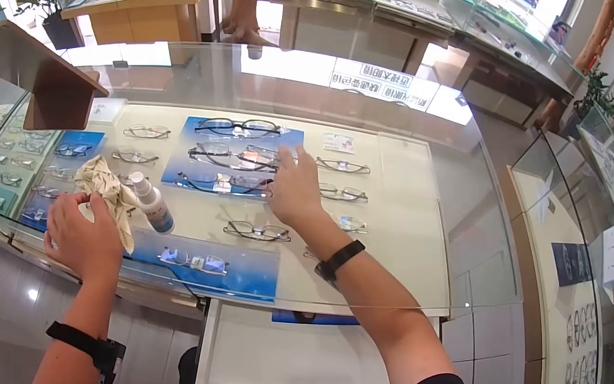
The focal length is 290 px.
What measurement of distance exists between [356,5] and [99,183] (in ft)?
5.963

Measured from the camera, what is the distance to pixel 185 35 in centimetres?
157.6

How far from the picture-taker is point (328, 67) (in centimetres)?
271.4

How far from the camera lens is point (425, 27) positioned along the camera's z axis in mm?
1558

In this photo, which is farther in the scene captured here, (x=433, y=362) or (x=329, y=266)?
(x=329, y=266)

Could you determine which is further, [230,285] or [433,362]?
[230,285]

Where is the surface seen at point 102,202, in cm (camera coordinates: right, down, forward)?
(-27.1, 1.5, 31.1)

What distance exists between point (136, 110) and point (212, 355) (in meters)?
0.683

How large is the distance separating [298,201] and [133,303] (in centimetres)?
99.6

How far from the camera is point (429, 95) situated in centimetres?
281.8

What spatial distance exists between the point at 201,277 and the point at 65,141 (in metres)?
0.598

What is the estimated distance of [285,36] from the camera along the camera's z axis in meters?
1.863

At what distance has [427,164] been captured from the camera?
0.778 metres

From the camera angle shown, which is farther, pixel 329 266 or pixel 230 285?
pixel 230 285

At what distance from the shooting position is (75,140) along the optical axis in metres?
0.606

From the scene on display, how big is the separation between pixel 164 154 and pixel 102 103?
321mm

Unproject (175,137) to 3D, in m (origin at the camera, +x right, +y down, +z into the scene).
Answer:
(-0.339, -0.144, 0.682)

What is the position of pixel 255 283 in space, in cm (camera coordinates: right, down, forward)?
(-9.3, 17.1, 50.9)

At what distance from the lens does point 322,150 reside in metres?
0.739

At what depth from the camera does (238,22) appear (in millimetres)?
1883

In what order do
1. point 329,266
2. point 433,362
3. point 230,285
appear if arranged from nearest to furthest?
point 433,362
point 329,266
point 230,285

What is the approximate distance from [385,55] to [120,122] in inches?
71.10

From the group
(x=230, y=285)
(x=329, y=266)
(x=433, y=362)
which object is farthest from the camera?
(x=230, y=285)
